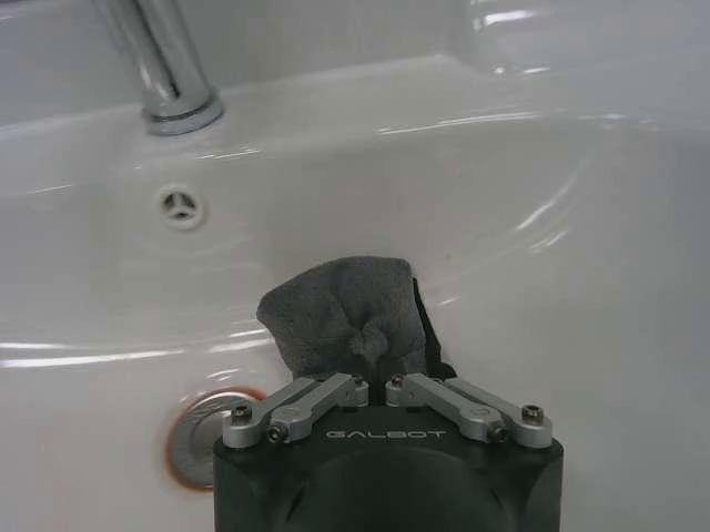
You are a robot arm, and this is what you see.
Checking the spot at (482, 145) against the spot at (700, 164), the one with less depth is the spot at (700, 164).
The spot at (565, 385) appears at a camera distance of 0.240 m.
Along the camera's viewing axis, the spot at (386, 321) is 0.221 m out.
Seen from the camera, the spot at (344, 125) lies at a depth of 0.241 m.
The actual distance between the spot at (217, 193) and the spot at (700, 164) is close to 0.230 m.
The camera is separated from the spot at (605, 438) by 0.224 m.
From the viewpoint of this photo, the spot at (217, 193) is 0.237 m away.
